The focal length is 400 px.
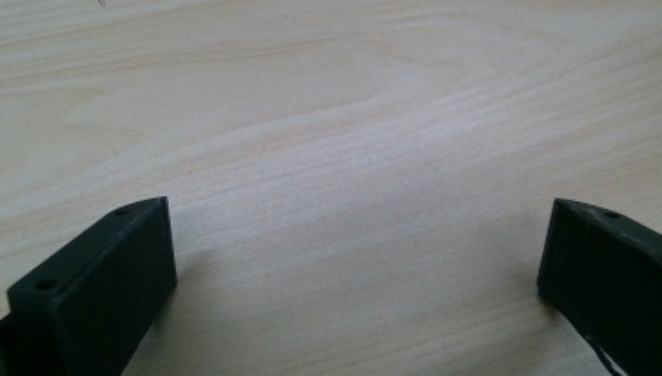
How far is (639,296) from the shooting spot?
69 millimetres

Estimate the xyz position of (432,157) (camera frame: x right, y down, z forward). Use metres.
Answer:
(0.030, -0.009, 0.119)

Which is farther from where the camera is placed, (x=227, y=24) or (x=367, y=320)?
(x=227, y=24)

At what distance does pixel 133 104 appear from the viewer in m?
0.13

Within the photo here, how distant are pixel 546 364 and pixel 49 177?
0.14 metres

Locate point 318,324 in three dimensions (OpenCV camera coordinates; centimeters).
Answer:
(-0.3, 3.4, 9.8)

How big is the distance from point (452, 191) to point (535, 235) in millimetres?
26

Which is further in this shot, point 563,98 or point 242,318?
point 563,98

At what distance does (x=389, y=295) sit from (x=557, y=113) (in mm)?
81

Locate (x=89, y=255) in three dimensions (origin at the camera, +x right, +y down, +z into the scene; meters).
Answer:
(-0.040, 0.011, 0.063)

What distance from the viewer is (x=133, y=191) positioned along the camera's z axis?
0.11 meters

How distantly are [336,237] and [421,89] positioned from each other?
0.191ft

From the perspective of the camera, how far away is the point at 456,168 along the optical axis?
0.385 feet

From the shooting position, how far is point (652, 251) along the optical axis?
6.7 cm

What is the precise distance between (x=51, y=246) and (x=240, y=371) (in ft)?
0.21

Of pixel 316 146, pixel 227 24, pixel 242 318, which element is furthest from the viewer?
pixel 227 24

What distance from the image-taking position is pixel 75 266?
0.199 feet

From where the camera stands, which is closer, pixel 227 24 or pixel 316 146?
pixel 316 146

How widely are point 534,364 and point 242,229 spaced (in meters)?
0.08

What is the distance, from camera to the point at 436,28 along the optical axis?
0.14 metres

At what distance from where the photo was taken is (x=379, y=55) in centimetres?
13.7

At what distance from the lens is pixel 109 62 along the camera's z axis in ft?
0.44

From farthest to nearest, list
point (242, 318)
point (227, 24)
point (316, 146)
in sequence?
point (227, 24) → point (316, 146) → point (242, 318)
